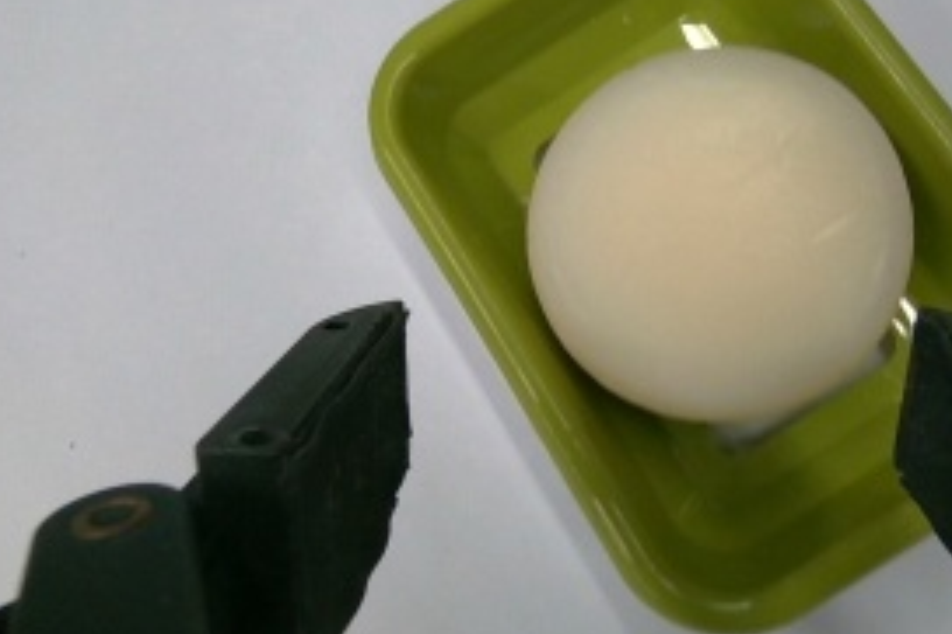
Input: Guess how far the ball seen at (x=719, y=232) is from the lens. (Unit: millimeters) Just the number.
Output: 124
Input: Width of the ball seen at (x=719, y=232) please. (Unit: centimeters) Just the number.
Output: 6.5
